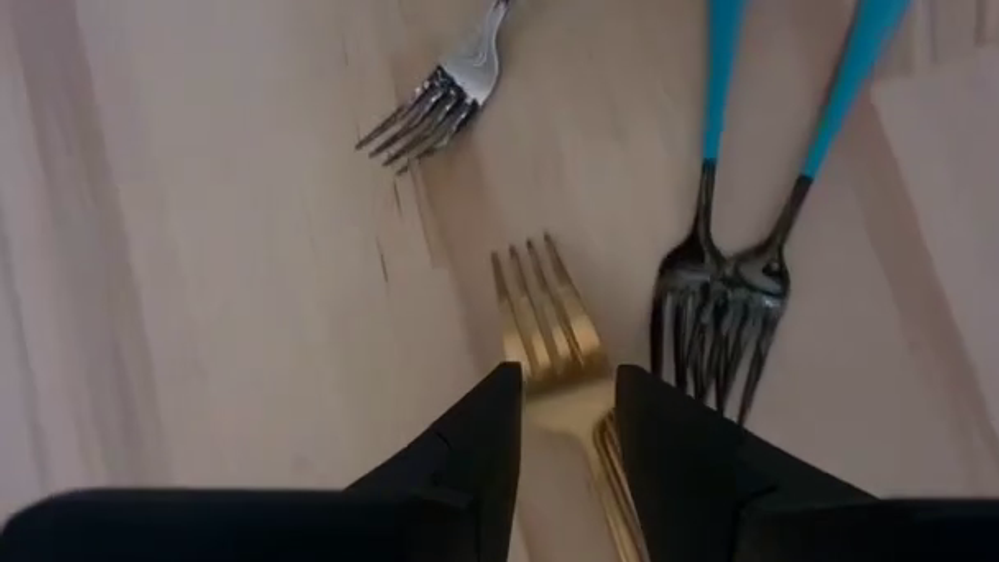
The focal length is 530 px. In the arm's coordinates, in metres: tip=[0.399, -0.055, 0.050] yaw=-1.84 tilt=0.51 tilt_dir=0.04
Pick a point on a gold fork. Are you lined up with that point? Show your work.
Gold fork: at (551, 313)
Spot straight below the gripper: (590, 388)
Error right in the image ≈ -0.011 m
Error up in the image ≈ 0.022 m
Image right, in the arm's axes = (cos(yaw), sin(yaw)) = (cos(-1.84), sin(-1.84)) = (-0.266, -0.964)
Image up, in the arm's axes = (-sin(yaw), cos(yaw)) = (0.964, -0.266)
Move = error right × image right + error up × image up = -0.011 × (-0.266, -0.964) + 0.022 × (0.964, -0.266) = (0.024, 0.005) m
Goal = tip + move = (0.399, -0.055) + (0.024, 0.005) = (0.423, -0.050) m
Distance to move = √(0.024² + 0.005²) = 0.025 m
Lined up (within 0.02 m)? 0.025 ≥ 0.02, so no
